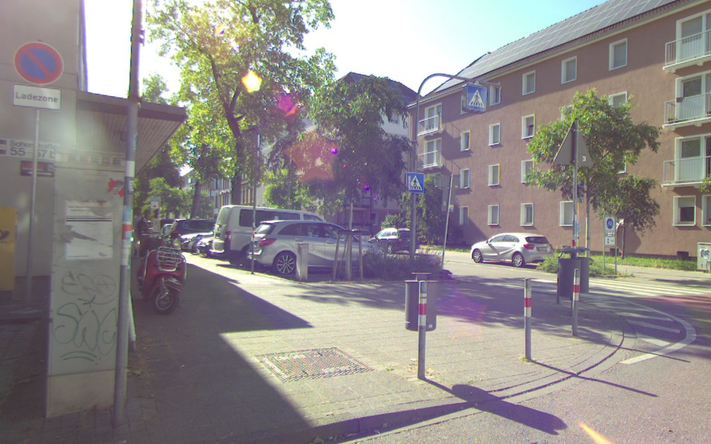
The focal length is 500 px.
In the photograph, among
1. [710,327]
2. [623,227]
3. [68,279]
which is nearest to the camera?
[68,279]

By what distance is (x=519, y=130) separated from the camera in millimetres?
32773

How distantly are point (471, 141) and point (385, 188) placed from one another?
2738 cm

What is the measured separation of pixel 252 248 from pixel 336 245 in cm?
242

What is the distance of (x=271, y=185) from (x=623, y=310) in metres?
42.7

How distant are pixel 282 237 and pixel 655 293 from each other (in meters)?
9.66

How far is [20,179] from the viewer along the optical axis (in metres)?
10.3

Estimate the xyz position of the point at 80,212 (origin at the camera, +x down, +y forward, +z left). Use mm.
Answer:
(-65, 3870, 1991)

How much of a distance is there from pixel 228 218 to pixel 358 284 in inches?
266

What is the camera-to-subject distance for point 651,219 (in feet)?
73.3

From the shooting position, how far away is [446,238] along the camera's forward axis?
39.8 meters

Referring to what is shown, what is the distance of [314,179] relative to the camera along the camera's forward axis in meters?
14.1

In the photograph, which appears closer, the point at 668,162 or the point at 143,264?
the point at 143,264

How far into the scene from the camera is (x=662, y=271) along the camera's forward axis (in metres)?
17.4

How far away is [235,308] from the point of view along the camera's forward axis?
7831mm

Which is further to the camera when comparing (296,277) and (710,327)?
(296,277)

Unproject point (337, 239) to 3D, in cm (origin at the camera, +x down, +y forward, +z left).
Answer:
(50, 1517, 52)

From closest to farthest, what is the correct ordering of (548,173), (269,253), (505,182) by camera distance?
(269,253), (548,173), (505,182)

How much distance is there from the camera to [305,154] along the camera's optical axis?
1408 centimetres

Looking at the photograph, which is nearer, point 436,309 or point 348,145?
point 436,309

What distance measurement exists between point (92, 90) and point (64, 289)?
8542 mm

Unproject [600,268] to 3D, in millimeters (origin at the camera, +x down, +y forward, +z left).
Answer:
(1611, 17202, -8753)

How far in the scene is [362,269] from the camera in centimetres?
1418
